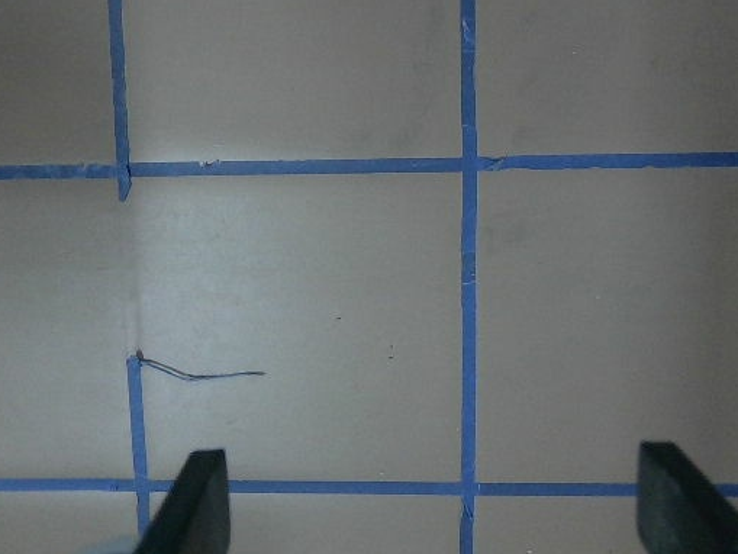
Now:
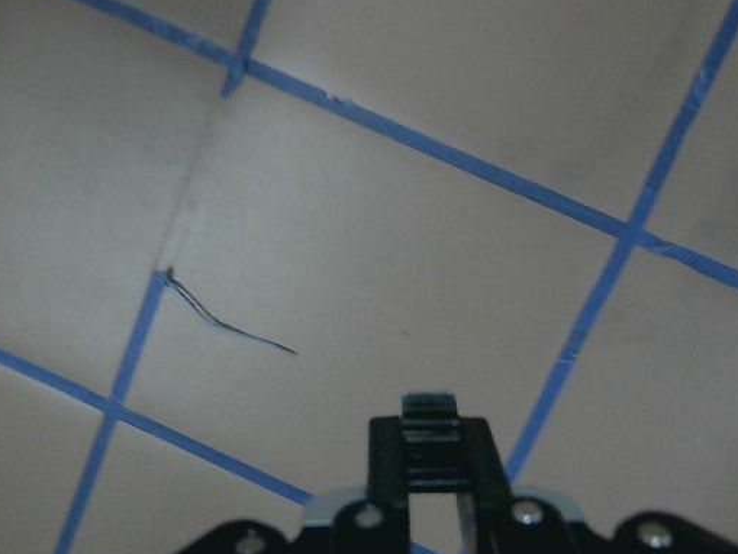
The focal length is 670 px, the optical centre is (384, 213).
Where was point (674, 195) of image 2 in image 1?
[487, 121]
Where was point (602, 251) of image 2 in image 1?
[455, 187]
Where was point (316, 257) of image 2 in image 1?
[246, 290]
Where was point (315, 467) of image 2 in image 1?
[321, 458]
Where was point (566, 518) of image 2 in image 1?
on the gripper
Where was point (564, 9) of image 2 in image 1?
[342, 23]
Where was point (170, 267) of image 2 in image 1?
[138, 350]
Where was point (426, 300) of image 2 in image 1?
[344, 285]
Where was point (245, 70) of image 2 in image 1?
[130, 173]
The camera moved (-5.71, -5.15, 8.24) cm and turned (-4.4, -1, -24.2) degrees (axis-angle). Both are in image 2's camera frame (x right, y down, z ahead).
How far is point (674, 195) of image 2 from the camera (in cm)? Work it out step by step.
Match in image 1: (487, 121)
Lens distortion: small
Corrected for the turn = (487, 121) rotated by (4.4, 1, 24.2) degrees = (540, 123)
Disparity in x = 540 - 674 = -134 px
Pixels from centre = 540 - 384 = 156 px
Depth = (focal length · move right - pixels from centre · move ahead) / disparity = (670 · (-5.71) - 156 · 8.24) / (-134) = (-3825.7 - 1285.44) / (-134) = -5111.14 / (-134) = 38.1 cm
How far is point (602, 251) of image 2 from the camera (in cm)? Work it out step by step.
Match in image 1: (455, 187)
Lens distortion: small
Corrected for the turn = (455, 187) rotated by (4.4, 1, 24.2) degrees = (482, 171)
Disparity in x = 482 - 602 = -120 px
Pixels from centre = 482 - 384 = 98 px
Depth = (focal length · move right - pixels from centre · move ahead) / disparity = (670 · (-5.71) - 98 · 8.24) / (-120) = (-3825.7 - 807.52) / (-120) = -4633.22 / (-120) = 38.6 cm
